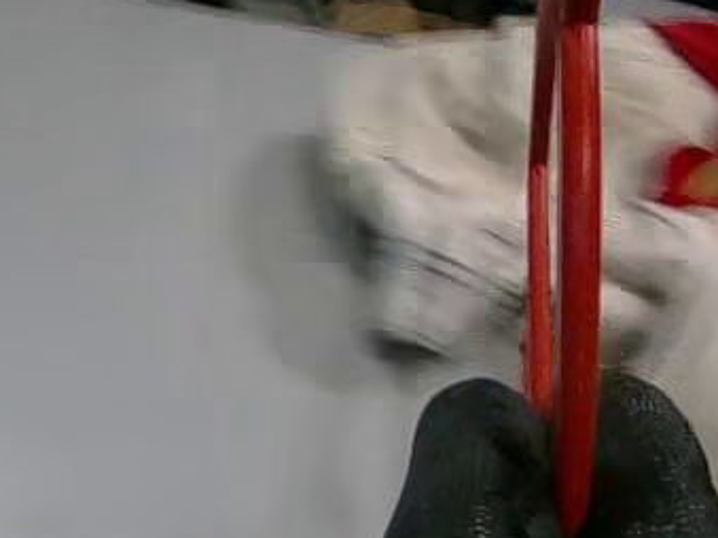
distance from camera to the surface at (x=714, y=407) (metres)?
0.256 metres
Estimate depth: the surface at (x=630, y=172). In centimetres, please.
36.2 centimetres
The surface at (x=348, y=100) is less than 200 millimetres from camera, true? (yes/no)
No
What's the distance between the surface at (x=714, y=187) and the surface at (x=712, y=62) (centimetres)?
11.8 centimetres
